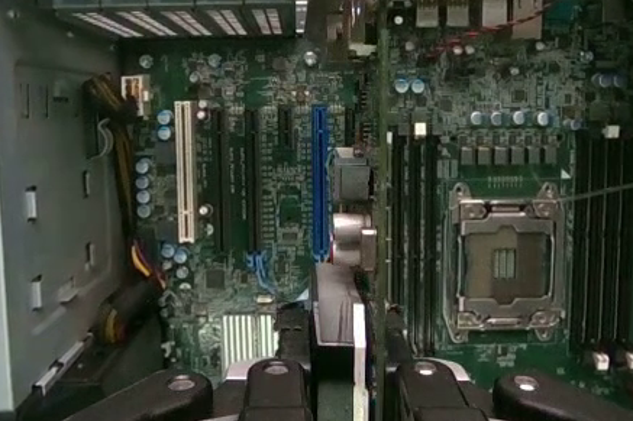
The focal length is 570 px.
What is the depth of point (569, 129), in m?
0.35
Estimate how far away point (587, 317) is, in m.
0.36
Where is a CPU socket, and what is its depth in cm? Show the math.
Position in the image: (504, 284)
Edge pixels: (506, 200), (506, 329)
Size in pixels = 329 − 200 = 129 px
Real size ≈ 8.2 cm
Depth = focal length × real size / size in pixels = 570 × 8.2 / 129 = 36.2 cm
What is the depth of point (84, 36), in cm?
29.3
